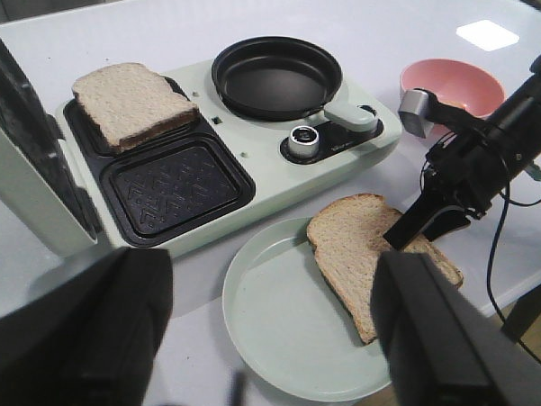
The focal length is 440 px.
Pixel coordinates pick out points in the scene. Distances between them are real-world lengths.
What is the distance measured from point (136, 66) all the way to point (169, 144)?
0.451 feet

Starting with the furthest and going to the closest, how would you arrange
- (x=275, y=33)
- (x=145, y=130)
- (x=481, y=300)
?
1. (x=275, y=33)
2. (x=145, y=130)
3. (x=481, y=300)

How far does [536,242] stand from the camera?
48.6cm

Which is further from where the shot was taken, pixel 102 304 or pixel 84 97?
pixel 84 97

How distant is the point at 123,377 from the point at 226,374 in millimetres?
333

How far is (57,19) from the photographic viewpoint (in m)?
0.775

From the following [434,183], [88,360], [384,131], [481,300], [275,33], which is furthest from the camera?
[275,33]

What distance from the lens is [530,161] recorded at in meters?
0.400

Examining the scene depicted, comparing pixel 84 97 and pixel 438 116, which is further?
pixel 84 97

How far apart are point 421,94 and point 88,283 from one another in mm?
379

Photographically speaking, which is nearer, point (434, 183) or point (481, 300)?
point (434, 183)

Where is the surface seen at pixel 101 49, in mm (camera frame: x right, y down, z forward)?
(-276, -251, 717)

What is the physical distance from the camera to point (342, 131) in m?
0.505

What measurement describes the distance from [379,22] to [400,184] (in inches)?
15.90

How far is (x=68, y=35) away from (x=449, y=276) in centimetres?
69.7

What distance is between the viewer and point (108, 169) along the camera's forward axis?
46.4 centimetres

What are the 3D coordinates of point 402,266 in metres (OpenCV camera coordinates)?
(0.030, 0.014, 0.102)

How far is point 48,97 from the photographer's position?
2.078 ft

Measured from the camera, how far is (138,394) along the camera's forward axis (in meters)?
0.090

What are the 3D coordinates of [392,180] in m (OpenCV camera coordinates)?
(0.152, -0.028, 0.544)

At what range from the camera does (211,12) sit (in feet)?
2.656

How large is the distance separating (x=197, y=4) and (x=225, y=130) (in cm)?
44.3

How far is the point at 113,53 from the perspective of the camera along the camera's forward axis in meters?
0.711
